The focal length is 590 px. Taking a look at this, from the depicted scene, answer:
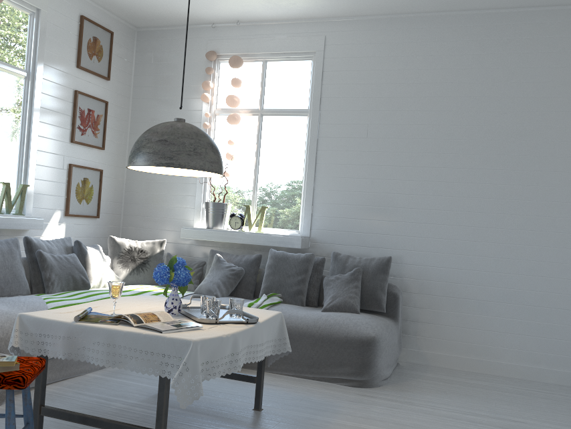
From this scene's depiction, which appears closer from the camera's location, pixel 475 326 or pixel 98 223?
pixel 475 326

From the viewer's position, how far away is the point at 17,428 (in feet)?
11.4

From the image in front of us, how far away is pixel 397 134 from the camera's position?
6.38 metres

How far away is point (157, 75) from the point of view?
7.45m

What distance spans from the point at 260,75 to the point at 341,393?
154 inches

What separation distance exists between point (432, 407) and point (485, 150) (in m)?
2.77

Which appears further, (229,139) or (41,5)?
(229,139)

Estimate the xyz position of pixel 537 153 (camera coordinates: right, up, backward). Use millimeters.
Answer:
(2496, 603, -5891)

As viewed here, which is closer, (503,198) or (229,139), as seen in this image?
(503,198)

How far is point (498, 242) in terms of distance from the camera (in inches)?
235

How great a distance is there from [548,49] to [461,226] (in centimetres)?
194

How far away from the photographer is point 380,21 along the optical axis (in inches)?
256

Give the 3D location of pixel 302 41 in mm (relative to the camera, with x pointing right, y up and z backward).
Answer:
(194, 1962, -6790)

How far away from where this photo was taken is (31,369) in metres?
2.73

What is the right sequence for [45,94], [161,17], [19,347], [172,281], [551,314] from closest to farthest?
[19,347], [172,281], [551,314], [45,94], [161,17]

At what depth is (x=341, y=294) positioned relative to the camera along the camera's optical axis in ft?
18.6

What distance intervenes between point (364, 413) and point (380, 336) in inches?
38.4

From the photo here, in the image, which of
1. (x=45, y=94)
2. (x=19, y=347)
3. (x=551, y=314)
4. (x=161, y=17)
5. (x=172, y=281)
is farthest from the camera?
(x=161, y=17)

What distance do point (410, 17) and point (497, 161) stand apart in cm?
180

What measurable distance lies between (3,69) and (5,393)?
3253 mm

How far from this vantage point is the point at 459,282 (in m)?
6.08

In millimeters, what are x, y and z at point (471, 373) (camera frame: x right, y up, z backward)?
(1848, -1578, -5869)

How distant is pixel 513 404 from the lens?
4.82m
